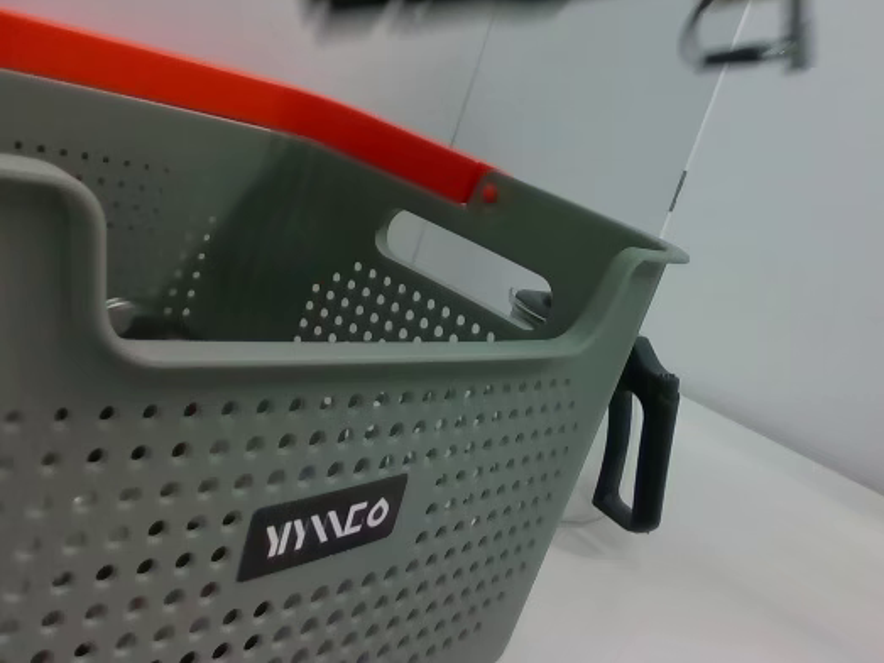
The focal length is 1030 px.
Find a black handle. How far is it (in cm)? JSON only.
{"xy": [644, 379], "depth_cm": 57.5}
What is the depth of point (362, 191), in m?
0.53
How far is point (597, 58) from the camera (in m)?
0.80
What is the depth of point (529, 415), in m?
0.36
